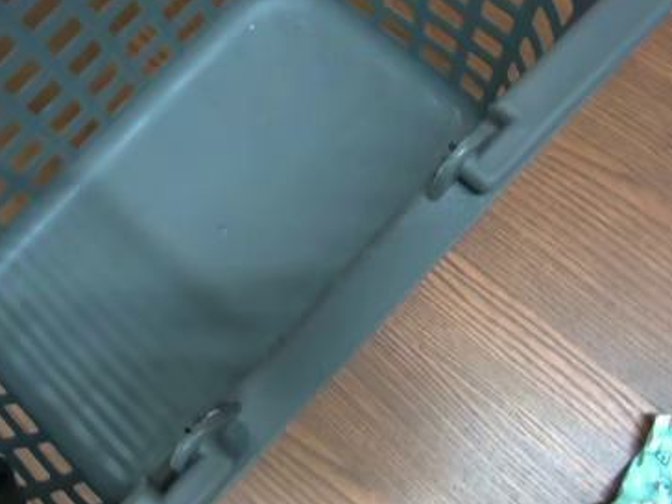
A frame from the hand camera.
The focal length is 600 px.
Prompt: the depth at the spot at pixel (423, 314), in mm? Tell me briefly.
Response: The depth is 421 millimetres.

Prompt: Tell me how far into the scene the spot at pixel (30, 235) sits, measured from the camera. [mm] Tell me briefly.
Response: It's about 439 millimetres away.

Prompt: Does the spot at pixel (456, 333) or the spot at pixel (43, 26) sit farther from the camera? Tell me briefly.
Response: The spot at pixel (456, 333) is deeper.

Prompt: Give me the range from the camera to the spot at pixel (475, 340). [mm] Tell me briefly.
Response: Estimated at 413 millimetres.

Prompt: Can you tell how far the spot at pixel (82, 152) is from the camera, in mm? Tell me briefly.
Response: Maybe 437 millimetres.

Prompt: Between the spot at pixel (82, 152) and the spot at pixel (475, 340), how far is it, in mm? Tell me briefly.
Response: Around 312 millimetres.

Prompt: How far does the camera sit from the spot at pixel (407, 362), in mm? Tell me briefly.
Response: Somewhere near 414 millimetres.

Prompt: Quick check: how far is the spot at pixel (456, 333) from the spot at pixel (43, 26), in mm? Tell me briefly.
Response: That's roughly 323 millimetres.

